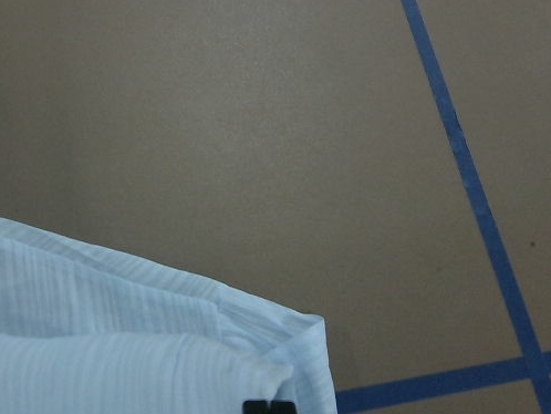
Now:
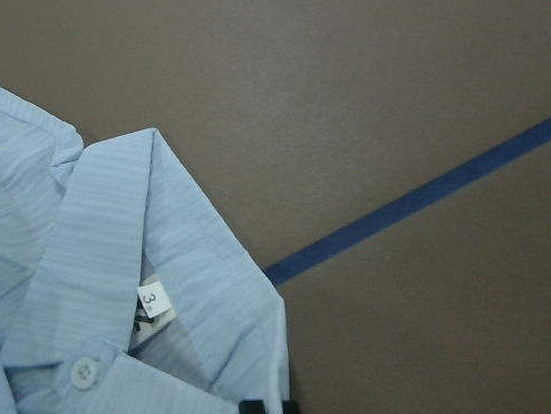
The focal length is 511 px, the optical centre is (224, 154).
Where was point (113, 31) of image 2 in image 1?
[38, 67]
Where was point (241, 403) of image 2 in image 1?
out of view
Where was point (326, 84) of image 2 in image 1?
[229, 241]
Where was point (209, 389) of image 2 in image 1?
out of view
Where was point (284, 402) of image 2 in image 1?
out of view
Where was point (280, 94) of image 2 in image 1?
[179, 232]
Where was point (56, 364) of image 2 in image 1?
out of view
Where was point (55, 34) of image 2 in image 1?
out of view
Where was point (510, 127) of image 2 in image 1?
[379, 371]
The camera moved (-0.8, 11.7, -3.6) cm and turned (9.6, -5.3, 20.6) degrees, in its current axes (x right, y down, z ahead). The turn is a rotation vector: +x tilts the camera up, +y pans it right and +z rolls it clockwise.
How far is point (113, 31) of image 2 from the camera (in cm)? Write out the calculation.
Match in image 1: (38, 67)
Lens distortion: small
Without the rotation = (38, 67) rotated by (-9.6, 5.3, -20.6) degrees = (87, 213)
Disparity in y = 213 - 31 = 182 px
Pixels from centre = 213 - 154 = 59 px
Depth = (focal length * move down - pixels from centre * move ahead) / disparity = (511 * 11.7 - 59 * (-3.6)) / 182 = (5978.7 - (-212.4)) / 182 = 6191.1 / 182 = 34.0 cm
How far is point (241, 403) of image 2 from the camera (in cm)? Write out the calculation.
Match in image 1: out of view, so can't triangulate
Depth by eye ≈ 16.2 cm
